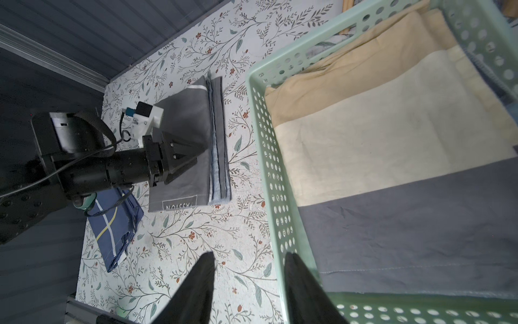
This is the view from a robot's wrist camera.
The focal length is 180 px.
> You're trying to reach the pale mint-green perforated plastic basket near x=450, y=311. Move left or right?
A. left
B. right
B
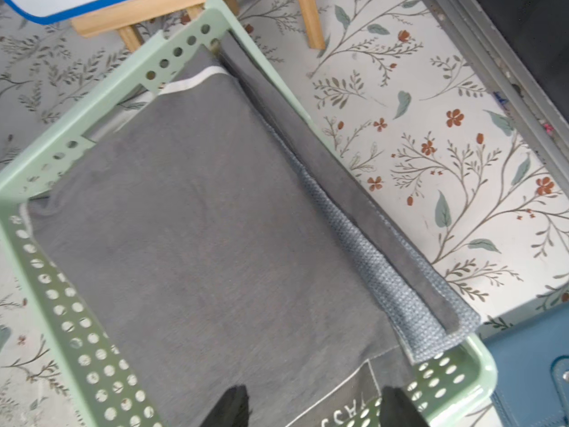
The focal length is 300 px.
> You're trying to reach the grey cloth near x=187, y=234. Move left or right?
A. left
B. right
A
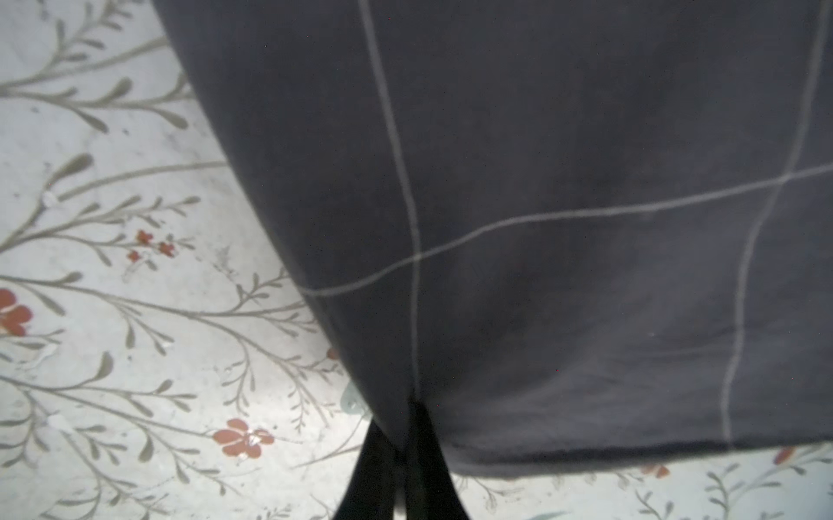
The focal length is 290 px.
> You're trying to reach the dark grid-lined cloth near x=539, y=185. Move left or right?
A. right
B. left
A
